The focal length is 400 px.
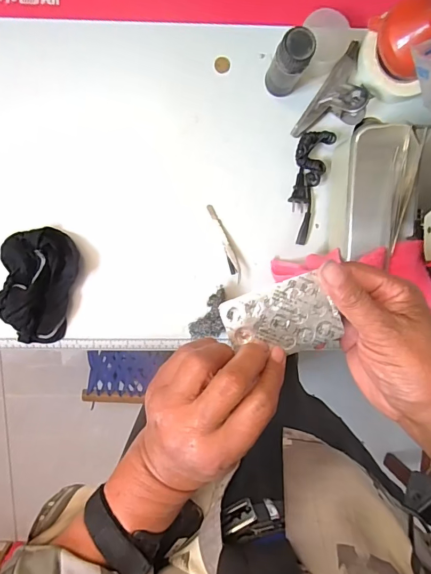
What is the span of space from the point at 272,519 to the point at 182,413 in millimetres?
155

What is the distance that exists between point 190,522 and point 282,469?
107 millimetres

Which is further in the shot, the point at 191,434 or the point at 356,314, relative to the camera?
the point at 356,314

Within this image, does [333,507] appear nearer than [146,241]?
Yes

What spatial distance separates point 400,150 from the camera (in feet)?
1.549

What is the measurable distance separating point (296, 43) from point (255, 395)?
0.395 meters

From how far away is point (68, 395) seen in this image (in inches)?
59.19

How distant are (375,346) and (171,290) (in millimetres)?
364

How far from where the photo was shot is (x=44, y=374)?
147.4cm

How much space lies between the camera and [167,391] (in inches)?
11.00

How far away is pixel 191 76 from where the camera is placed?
1.836 ft

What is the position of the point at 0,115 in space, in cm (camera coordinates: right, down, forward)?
(-30.7, -24.6, 57.8)

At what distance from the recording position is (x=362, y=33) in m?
0.540

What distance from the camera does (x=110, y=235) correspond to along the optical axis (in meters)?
0.587

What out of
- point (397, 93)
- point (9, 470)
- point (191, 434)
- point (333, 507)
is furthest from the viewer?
point (9, 470)

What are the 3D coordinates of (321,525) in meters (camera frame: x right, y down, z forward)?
(0.086, 0.193, 0.327)

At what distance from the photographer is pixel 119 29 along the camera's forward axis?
55.4 centimetres

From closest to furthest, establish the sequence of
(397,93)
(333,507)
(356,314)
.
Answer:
(356,314), (333,507), (397,93)

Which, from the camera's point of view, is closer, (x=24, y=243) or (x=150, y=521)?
(x=150, y=521)

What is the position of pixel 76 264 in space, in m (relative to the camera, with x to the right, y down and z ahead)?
(-0.192, -0.031, 0.556)

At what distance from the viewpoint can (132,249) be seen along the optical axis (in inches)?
23.38

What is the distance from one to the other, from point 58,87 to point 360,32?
420mm

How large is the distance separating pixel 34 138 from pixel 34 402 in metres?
1.156
